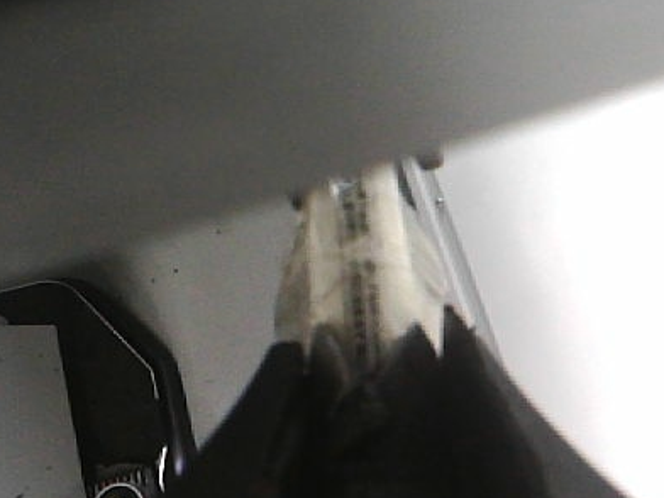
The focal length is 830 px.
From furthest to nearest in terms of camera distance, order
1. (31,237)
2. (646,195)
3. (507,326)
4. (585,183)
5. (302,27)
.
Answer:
(507,326) → (585,183) → (646,195) → (31,237) → (302,27)

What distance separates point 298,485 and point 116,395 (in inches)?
33.59

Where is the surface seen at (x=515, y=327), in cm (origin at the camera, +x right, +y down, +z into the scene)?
(8.0, 3.4, 36.4)

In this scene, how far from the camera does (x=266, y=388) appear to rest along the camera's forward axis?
10.1cm

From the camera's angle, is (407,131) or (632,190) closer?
(407,131)

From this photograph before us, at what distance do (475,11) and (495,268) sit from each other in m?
0.219

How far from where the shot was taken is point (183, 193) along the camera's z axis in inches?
7.88

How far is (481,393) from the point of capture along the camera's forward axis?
0.095m

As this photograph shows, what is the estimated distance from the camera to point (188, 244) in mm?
1065

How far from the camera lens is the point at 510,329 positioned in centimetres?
36.7

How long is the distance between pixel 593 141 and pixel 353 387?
0.251 meters

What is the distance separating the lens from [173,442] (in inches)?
37.14

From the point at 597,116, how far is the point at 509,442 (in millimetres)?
261

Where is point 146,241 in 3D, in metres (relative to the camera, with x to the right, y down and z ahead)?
(-0.233, -0.011, 1.065)

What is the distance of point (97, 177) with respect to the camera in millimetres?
199

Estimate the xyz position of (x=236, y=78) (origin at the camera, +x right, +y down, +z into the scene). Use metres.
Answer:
(-0.020, -0.035, 0.171)

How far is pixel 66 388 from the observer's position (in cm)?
85.3

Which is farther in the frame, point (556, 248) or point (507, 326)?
point (507, 326)

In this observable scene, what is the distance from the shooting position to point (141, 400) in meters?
0.917

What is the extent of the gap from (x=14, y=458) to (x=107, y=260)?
38.6cm

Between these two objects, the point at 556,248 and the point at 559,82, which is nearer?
the point at 559,82

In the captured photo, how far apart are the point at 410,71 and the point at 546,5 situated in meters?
0.031

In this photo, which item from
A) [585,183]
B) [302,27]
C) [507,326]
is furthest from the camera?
[507,326]
